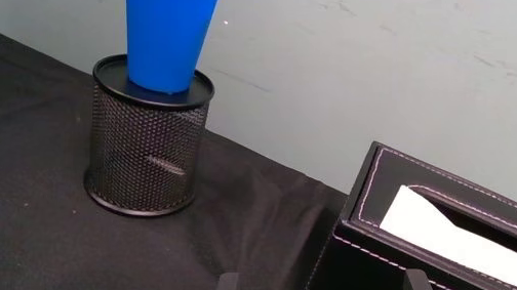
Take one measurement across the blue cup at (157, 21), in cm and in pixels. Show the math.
Physical size ≈ 5.0 cm
Edges: (126, 13), (204, 35)
Size in pixels = sqrt((204 - 126)^2 + (35 - 13)^2) = 81 px
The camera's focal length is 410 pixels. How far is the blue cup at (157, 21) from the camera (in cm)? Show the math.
Distance = focal length * physical size / size in pixels = 410 * 5.0 / 81 = 25.3 cm
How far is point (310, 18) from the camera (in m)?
0.662
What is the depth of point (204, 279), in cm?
27.5
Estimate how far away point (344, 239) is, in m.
0.219
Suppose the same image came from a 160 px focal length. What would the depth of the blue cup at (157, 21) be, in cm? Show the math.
Distance = focal length * physical size / size in pixels = 160 * 5.0 / 81 = 9.9 cm
